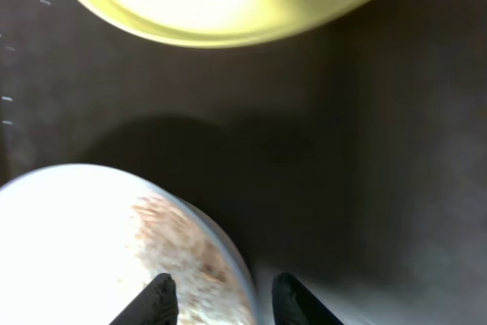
To point my fingers straight at the bowl located at (x=200, y=24), up or down in my image?

up

What's the approach distance from the fingertips to the bowl located at (x=200, y=24)? Use m. Just the number.

0.07

